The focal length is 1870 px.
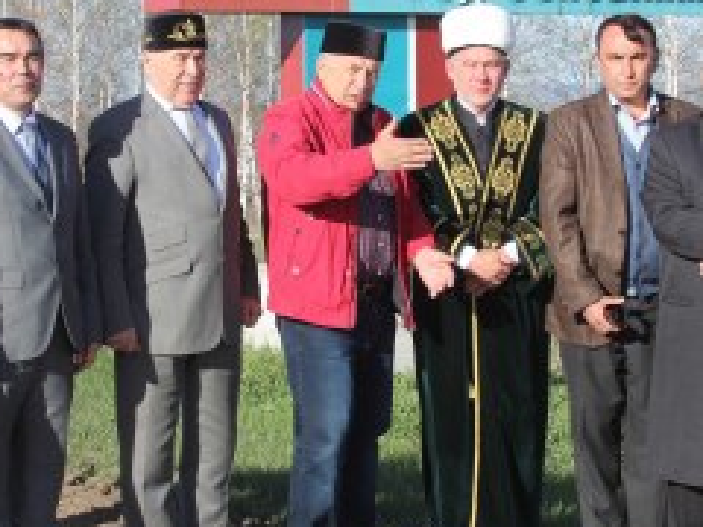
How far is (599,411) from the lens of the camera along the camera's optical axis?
6551 millimetres

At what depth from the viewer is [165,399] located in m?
6.26

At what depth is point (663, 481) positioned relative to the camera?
21.0 feet

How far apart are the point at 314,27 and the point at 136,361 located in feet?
16.4

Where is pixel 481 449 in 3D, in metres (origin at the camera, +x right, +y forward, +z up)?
(0.46, 6.60, -0.65)

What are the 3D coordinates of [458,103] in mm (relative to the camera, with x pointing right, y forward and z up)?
(380, 6633, 567)

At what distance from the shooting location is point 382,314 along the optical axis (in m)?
6.53

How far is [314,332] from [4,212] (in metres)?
1.15

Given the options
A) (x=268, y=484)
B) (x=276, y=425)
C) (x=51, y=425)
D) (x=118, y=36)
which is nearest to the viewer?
(x=51, y=425)

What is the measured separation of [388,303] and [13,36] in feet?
5.24

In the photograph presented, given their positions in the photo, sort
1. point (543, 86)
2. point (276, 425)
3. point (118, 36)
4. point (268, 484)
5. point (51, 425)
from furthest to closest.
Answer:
point (118, 36) → point (543, 86) → point (276, 425) → point (268, 484) → point (51, 425)

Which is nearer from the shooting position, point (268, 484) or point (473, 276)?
point (473, 276)

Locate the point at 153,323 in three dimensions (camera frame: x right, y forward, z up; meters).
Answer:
(-0.65, 6.19, -0.20)

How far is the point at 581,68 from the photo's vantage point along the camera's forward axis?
94.9ft

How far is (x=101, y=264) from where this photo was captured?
6219 millimetres

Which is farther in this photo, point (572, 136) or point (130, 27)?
point (130, 27)

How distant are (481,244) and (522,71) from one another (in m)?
23.6

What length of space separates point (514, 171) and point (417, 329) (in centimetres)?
66

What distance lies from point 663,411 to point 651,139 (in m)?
0.93

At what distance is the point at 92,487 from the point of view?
831 cm

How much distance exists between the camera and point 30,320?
584 cm

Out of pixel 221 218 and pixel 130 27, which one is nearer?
pixel 221 218

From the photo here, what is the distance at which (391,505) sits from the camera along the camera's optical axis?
306 inches
